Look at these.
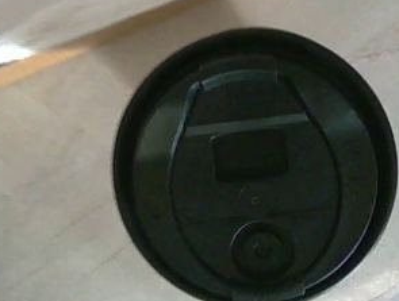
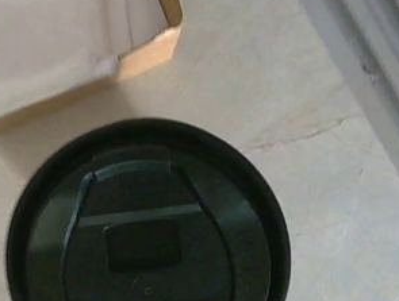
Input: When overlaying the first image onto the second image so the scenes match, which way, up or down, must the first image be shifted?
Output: Down
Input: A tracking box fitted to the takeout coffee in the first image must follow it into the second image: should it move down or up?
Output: Down
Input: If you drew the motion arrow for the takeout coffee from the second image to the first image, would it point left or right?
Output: Right
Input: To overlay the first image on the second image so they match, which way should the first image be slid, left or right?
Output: Left
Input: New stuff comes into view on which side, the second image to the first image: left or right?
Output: Left
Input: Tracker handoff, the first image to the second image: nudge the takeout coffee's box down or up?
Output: Down
